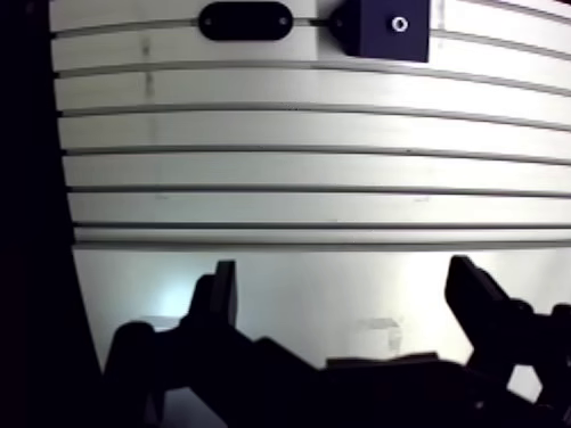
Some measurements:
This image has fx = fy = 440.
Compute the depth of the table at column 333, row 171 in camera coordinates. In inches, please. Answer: Depth: 20.9 inches.
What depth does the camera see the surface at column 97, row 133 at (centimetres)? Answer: Its depth is about 49.5 centimetres.
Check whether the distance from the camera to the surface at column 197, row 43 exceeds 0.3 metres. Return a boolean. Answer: True
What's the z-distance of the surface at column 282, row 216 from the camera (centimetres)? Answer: The depth is 54.9 centimetres.
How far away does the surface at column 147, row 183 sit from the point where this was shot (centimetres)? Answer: Depth: 52.2 centimetres.
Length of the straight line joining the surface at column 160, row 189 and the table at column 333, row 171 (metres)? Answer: Just about 0.215 metres.
